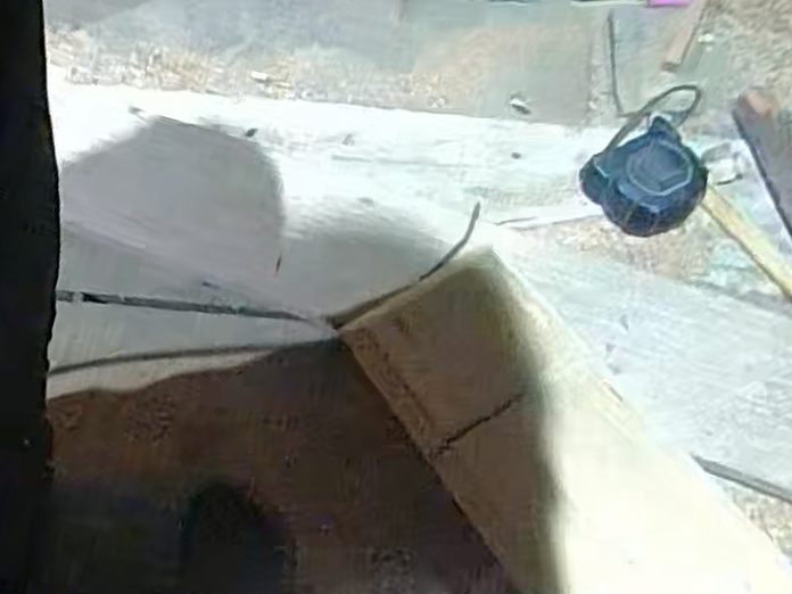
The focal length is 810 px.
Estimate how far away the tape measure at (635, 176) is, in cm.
55.5
